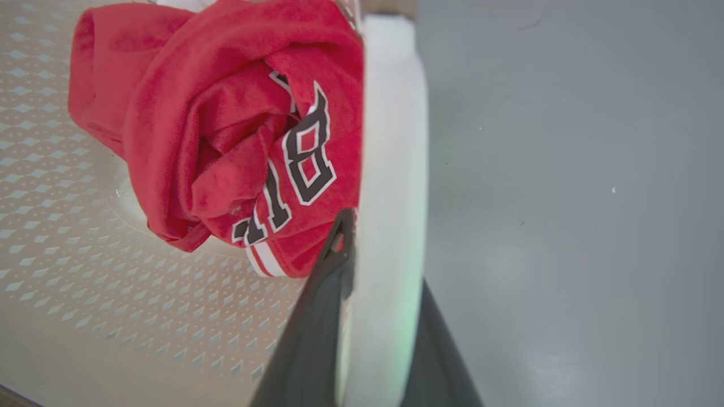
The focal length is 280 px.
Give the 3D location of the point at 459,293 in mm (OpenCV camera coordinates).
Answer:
(88, 83, 247)

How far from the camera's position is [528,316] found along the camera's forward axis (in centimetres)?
24.1

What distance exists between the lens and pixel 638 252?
20.7cm

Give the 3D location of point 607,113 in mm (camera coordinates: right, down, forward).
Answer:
(170, -60, 185)

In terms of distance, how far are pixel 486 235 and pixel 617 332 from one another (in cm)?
14.4

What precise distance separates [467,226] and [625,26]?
0.551 ft

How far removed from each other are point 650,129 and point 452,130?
133 mm

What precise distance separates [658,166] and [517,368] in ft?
0.666

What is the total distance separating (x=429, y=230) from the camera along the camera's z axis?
236 millimetres

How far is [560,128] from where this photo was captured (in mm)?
194

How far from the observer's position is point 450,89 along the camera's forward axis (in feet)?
0.662

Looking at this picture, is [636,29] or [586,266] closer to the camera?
[636,29]

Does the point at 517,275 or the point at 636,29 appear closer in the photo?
the point at 636,29

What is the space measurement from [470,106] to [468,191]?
64mm

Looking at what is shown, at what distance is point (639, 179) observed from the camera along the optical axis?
0.193 meters

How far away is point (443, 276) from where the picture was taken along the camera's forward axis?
24.5cm

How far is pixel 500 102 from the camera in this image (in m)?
0.197

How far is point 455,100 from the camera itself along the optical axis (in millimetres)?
203

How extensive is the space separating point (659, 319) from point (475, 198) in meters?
0.187

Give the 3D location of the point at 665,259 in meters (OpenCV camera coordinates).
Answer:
(0.238, 0.046, 0.204)
